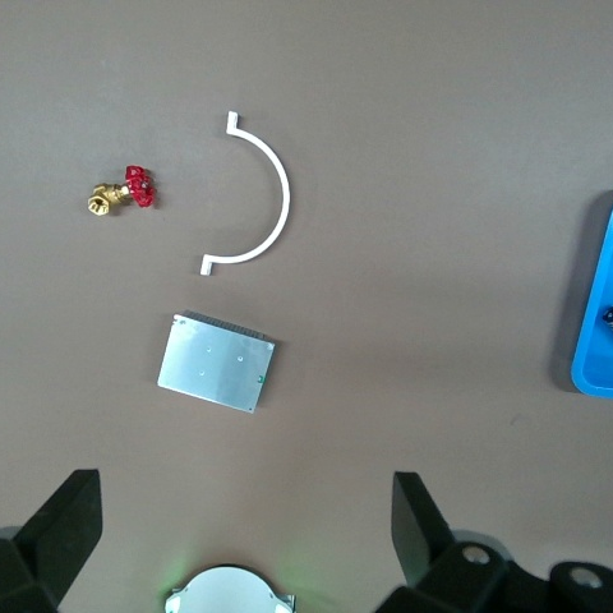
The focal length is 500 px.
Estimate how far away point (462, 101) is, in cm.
58.8
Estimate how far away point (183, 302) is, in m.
0.650
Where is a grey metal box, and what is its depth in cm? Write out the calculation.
Pixel: (217, 360)
Opposite edges: (166, 346), (266, 375)
Size in pixels = √((266 - 166)² + (375 - 346)²) = 104 px
Actual size ≈ 13.0 cm
Distance = focal length × actual size / size in pixels = 500 × 13.0 / 104 = 62.5 cm
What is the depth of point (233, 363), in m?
0.626
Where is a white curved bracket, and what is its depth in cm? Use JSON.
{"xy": [210, 261], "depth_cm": 61.5}
